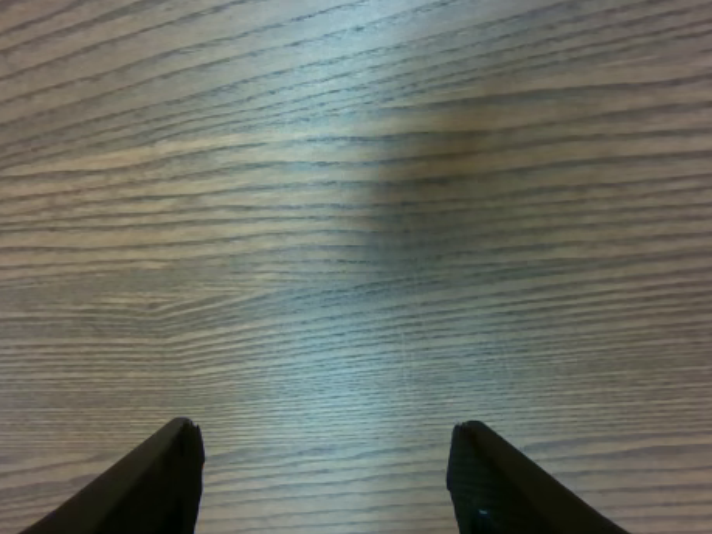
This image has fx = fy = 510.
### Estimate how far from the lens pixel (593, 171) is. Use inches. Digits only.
7.6

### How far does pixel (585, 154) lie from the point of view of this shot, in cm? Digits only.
19.1

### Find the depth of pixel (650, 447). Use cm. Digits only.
23.9

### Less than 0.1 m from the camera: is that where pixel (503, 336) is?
no

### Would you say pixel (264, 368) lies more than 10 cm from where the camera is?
yes

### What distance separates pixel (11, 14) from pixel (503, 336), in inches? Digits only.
9.5

